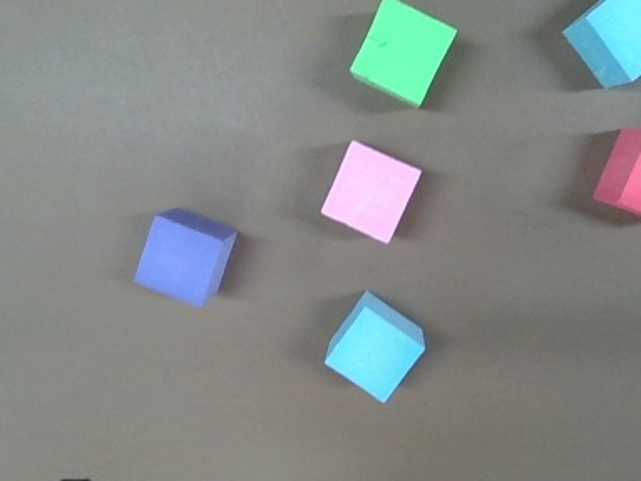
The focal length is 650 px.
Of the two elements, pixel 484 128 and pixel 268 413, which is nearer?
pixel 484 128

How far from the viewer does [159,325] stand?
0.603 meters

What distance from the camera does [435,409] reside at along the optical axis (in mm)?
594

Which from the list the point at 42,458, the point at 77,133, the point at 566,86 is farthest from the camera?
the point at 42,458

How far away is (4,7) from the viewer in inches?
22.47

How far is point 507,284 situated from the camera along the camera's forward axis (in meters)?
0.571

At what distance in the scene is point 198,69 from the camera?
1.855 ft

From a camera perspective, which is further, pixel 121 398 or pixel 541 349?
pixel 121 398

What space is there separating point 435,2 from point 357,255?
22.1cm

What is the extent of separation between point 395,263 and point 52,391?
0.352 meters

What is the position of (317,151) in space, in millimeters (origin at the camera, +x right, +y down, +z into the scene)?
(-3, -76, 568)

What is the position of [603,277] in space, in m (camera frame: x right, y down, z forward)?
(0.248, 0.032, 0.564)

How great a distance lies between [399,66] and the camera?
0.493 meters

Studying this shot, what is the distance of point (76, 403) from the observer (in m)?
0.621

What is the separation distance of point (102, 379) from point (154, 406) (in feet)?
0.183

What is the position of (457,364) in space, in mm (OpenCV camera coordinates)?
(125, 113, 585)

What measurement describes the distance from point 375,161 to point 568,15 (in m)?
0.203

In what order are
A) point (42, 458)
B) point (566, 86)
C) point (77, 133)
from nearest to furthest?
point (566, 86) → point (77, 133) → point (42, 458)

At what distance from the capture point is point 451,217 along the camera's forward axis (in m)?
0.567

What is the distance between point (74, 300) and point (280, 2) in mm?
326

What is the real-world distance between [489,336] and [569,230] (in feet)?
0.379

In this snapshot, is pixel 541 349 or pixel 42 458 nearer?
pixel 541 349

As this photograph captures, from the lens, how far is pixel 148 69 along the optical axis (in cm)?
56.9
